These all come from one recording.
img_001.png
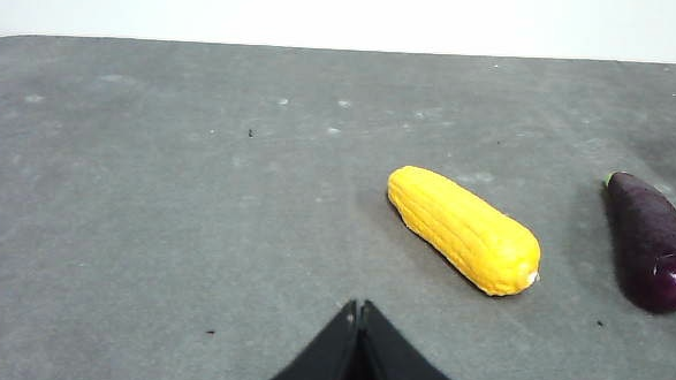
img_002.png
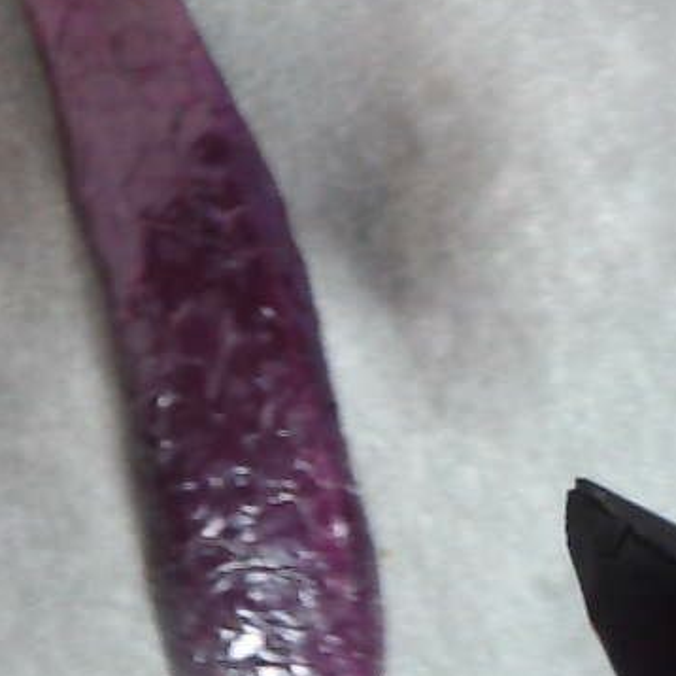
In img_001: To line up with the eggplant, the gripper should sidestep right.
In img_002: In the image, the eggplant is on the left.
